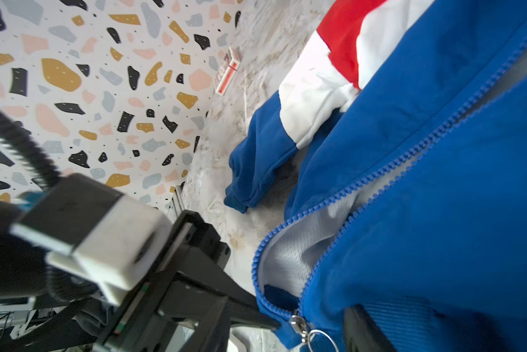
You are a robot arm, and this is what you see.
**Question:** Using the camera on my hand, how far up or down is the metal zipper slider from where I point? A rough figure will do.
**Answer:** down 45 millimetres

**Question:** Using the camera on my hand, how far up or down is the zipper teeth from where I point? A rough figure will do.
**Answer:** up 63 millimetres

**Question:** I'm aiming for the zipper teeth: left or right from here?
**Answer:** right

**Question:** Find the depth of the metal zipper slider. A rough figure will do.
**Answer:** 134 millimetres

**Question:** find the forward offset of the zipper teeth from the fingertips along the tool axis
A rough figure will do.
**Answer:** 56 millimetres

